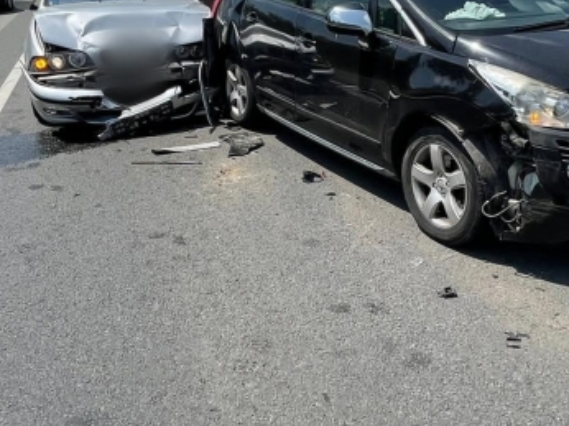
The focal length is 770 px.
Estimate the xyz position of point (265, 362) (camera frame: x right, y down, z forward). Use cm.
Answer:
(-8, 62, 330)

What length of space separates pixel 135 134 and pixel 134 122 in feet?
0.53

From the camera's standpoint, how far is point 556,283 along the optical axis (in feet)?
12.6

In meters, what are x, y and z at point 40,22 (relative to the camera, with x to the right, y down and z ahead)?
(-2.27, -1.78, 7.10)

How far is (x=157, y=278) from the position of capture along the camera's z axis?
4.11 metres

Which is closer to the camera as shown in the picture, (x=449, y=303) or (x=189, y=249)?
(x=449, y=303)

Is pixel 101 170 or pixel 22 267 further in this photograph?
pixel 101 170

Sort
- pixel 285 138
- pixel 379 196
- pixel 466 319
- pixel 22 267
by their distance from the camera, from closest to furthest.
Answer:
1. pixel 466 319
2. pixel 22 267
3. pixel 379 196
4. pixel 285 138

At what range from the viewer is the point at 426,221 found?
4347 mm

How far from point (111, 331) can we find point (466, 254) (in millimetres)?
1913

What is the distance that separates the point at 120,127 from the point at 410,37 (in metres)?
3.40

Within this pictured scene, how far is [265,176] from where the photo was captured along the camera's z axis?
5682 millimetres

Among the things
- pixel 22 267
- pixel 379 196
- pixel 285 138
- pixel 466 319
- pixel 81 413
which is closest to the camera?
pixel 81 413

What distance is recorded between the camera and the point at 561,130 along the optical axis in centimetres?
351

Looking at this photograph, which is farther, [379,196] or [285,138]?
[285,138]

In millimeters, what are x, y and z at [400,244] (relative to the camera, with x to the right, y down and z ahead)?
(663, 174, 4374)

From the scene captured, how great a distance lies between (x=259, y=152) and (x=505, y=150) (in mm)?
2911

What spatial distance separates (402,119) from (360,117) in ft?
1.55

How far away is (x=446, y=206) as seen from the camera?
4206 mm

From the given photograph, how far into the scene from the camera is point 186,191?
5.45m

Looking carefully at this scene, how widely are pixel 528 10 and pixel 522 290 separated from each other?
1.74m

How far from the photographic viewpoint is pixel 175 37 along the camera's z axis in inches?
274

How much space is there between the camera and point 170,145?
21.8ft
